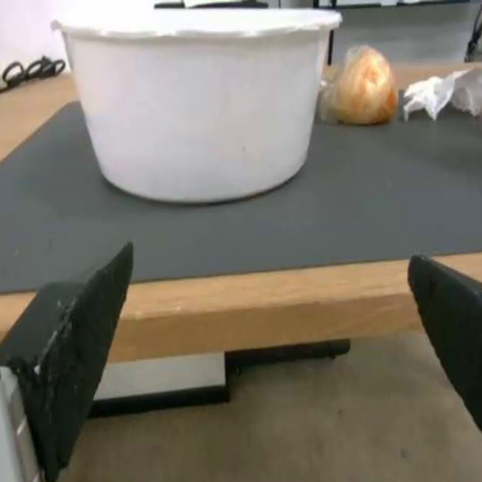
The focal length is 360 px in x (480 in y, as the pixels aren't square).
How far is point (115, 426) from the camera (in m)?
1.09
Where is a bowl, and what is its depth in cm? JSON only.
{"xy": [199, 104], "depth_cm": 22.0}
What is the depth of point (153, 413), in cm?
111.7
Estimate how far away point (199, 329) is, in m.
0.19
